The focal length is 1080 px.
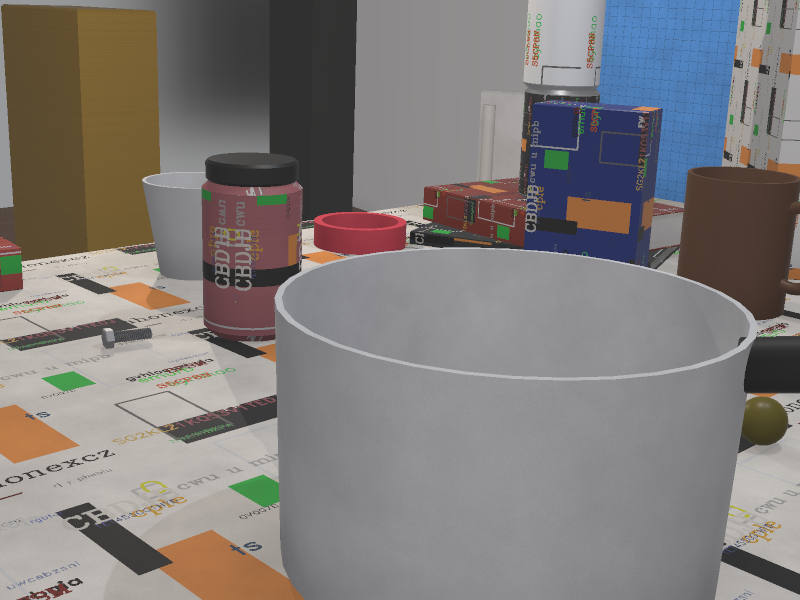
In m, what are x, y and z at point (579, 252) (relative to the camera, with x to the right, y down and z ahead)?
(0.136, -0.036, 0.820)

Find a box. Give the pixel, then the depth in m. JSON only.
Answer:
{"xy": [592, 179], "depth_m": 0.802}

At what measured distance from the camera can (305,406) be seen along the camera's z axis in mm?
412

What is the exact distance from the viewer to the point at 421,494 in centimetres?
38.3

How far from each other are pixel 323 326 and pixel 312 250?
1.762 ft

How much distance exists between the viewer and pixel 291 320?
418 mm

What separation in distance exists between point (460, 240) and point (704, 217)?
276 mm

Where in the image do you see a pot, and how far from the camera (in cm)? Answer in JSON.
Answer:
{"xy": [507, 447], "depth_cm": 36.9}

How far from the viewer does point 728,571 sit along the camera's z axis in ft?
1.55

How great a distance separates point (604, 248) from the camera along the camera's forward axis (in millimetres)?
810

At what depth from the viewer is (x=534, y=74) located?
1040 millimetres

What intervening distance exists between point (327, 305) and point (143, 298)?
1.270 feet

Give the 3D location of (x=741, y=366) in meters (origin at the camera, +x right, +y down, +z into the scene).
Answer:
(0.128, 0.025, 0.404)

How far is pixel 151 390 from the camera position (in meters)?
0.66

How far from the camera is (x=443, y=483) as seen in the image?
0.38 m

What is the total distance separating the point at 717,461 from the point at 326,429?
14.8 centimetres

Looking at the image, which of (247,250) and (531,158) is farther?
(531,158)

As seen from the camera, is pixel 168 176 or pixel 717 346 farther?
pixel 168 176

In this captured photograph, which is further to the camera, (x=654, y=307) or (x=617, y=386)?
(x=654, y=307)
